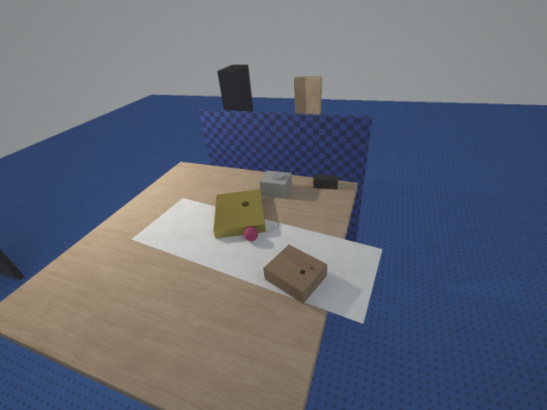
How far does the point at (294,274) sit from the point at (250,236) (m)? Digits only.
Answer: 0.187
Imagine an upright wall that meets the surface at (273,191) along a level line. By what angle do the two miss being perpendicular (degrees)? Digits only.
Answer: 90
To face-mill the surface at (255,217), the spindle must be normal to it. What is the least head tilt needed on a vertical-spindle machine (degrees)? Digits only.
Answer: 0
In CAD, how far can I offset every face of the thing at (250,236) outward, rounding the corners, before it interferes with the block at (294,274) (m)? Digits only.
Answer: 0.104
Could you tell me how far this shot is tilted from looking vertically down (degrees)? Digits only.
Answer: 54
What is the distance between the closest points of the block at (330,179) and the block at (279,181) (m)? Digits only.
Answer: 0.074
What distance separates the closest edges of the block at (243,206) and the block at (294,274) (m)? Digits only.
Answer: 0.117
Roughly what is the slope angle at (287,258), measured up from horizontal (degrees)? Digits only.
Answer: 0
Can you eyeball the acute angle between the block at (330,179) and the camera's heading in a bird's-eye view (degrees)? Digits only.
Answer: 75
